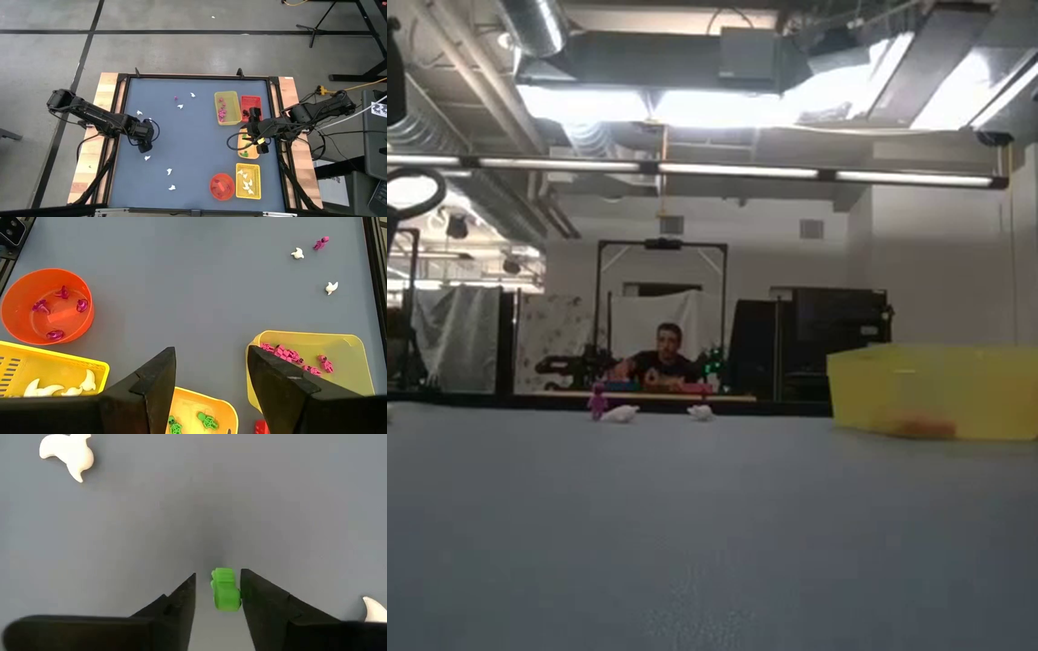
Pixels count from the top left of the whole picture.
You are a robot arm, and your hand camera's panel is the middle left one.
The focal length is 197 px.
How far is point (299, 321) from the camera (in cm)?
38.7
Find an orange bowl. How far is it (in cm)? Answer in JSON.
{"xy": [25, 325], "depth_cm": 29.5}
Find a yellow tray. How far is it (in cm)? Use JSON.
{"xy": [345, 361], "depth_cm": 34.2}
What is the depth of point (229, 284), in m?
0.39
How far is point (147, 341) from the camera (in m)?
0.33
